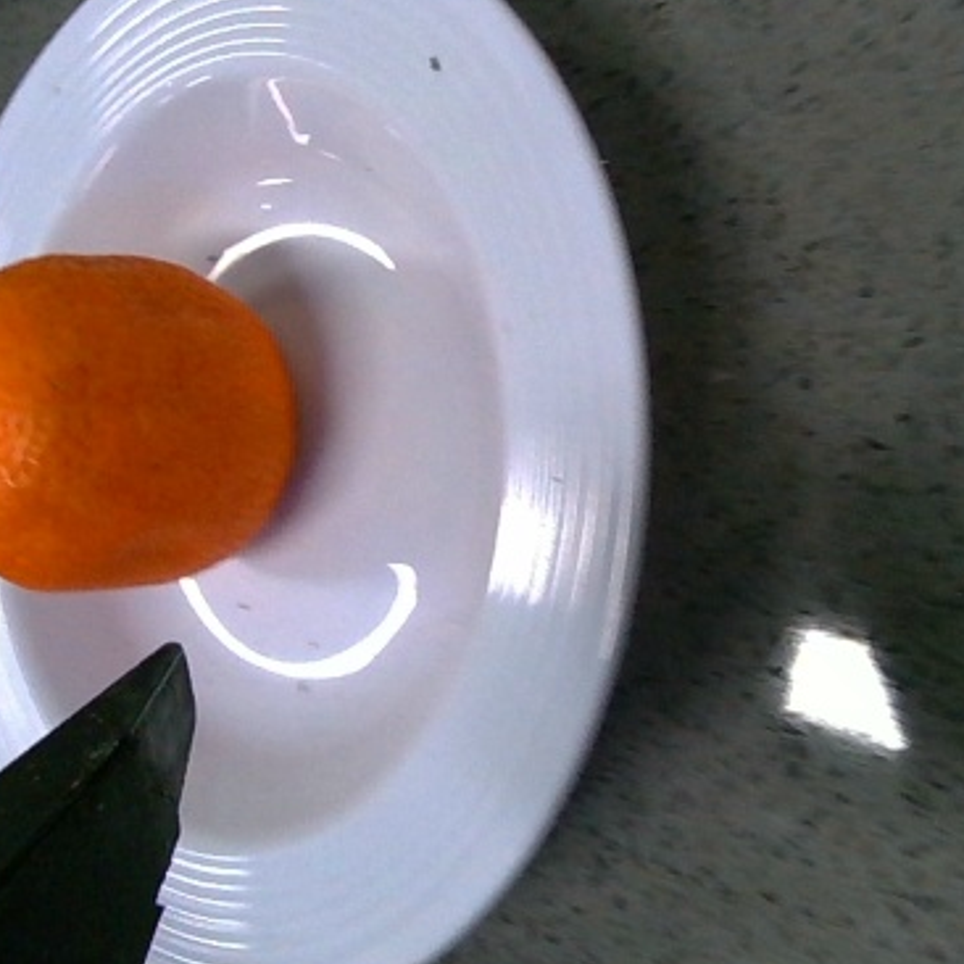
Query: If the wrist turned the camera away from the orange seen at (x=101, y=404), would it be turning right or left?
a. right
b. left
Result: a
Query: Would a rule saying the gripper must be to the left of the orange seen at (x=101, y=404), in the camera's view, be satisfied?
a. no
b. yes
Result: a
